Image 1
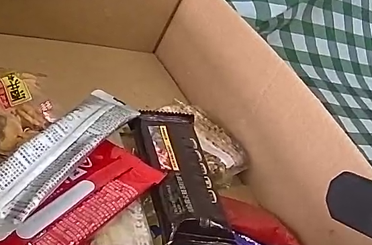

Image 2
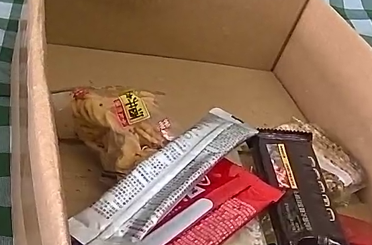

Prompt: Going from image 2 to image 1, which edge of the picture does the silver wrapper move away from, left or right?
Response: right

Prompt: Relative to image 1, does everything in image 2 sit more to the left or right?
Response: right

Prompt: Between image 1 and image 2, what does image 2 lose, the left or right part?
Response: right

